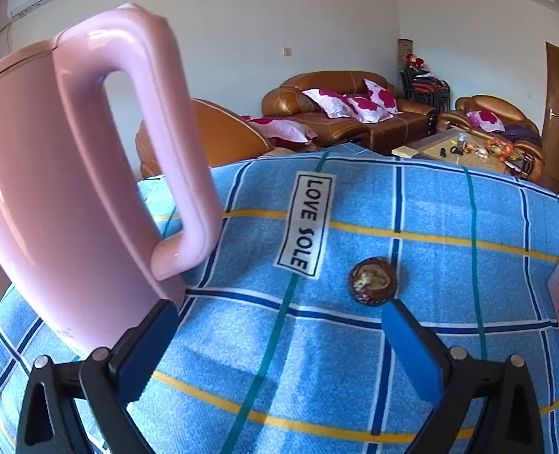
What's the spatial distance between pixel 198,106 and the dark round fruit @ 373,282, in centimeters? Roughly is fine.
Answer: Approximately 102 centimeters.
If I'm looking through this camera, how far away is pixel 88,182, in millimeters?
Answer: Roughly 101 millimeters from the viewpoint.
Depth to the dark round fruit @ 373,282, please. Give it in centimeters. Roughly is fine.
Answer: Maybe 16 centimeters.
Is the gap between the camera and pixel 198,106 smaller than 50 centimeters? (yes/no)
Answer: No
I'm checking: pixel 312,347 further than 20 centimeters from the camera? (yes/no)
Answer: No
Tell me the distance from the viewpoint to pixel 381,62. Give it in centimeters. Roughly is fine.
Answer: Depth: 286 centimeters.
